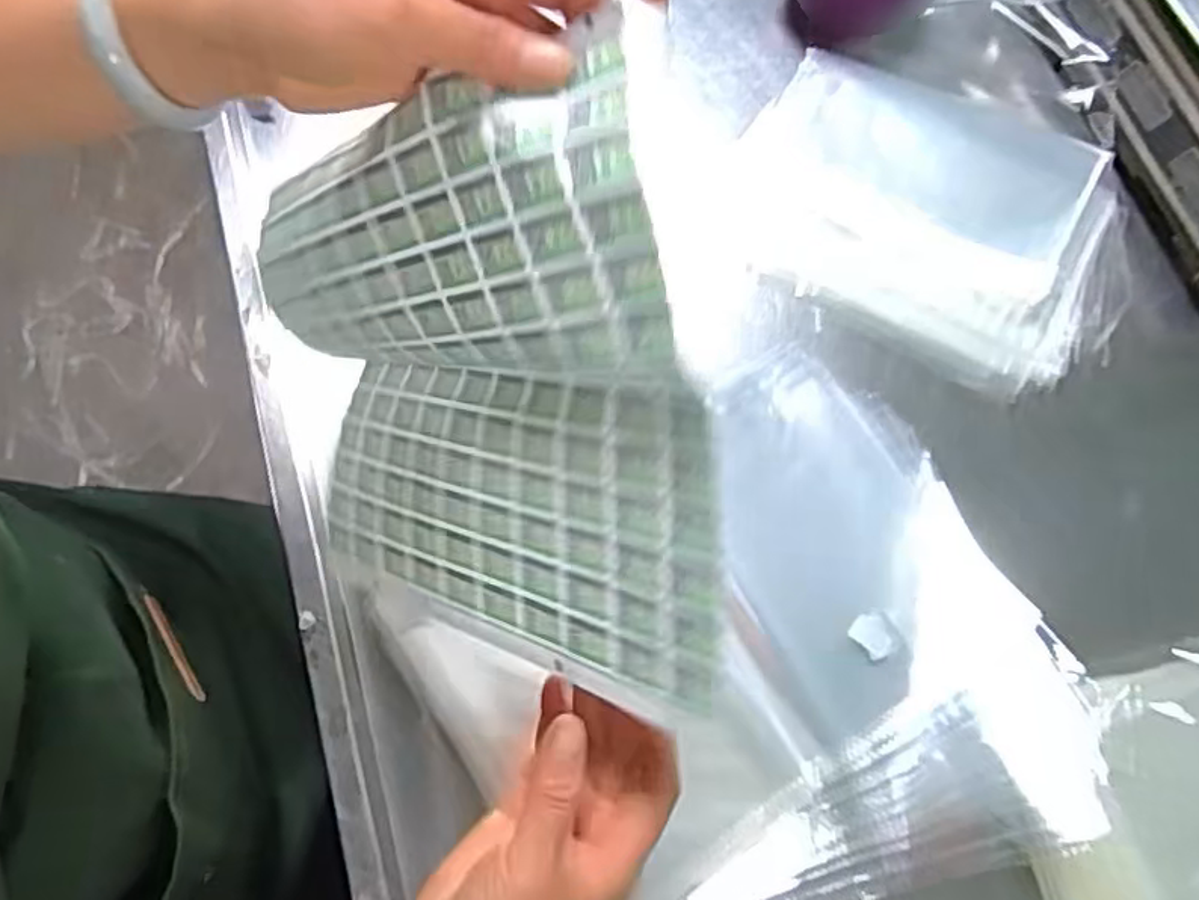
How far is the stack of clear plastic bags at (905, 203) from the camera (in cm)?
69.0
